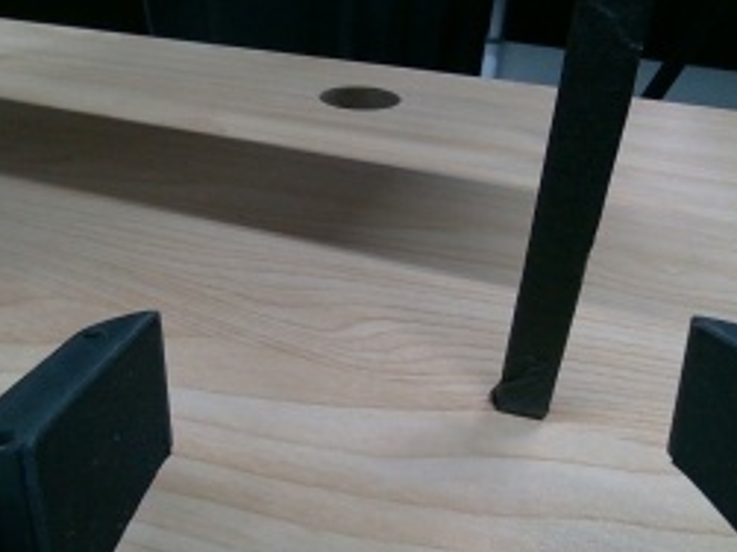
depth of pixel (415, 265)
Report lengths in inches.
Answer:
Roughly 10.4 inches
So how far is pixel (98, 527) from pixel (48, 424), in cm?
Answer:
Roughly 1.9 centimetres
